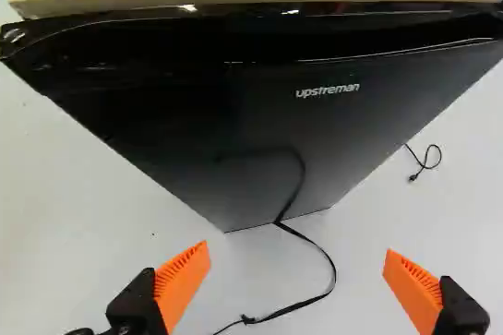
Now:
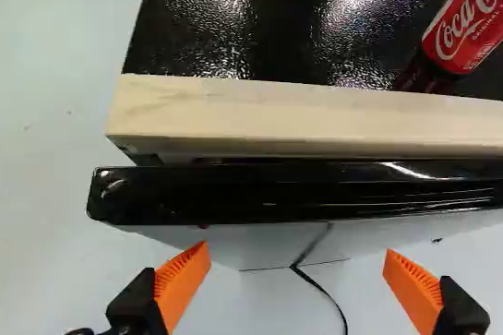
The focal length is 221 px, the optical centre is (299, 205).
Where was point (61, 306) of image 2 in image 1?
[54, 290]
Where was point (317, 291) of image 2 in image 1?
[302, 241]
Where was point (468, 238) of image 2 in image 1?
[441, 174]
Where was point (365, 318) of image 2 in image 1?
[351, 259]
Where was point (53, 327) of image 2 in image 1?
[50, 310]
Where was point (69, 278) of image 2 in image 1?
[57, 263]
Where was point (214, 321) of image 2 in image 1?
[207, 281]
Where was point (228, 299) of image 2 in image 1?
[217, 259]
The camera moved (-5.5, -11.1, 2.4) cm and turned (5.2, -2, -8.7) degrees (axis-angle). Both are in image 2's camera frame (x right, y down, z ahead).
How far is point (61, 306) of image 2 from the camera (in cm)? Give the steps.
In image 1: (54, 290)
Lens distortion: too large to triangulate
Depth by eye ≈ 71.8 cm
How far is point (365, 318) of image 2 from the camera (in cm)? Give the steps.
In image 1: (351, 259)
Lens distortion: small
Without the rotation = (351, 259) rotated by (-5.2, 2, 8.7) degrees = (350, 289)
Disparity in y = 289 − 318 = -29 px
Pixels from centre = 289 − 205 = 84 px
Depth = (focal length × move down − pixels from centre × move ahead) / disparity = (221 × (-11.1) − 84 × 2.4) / (-29) = (-2453.1 − 201.6) / (-29) = -2654.7 / (-29) = 91.5 cm
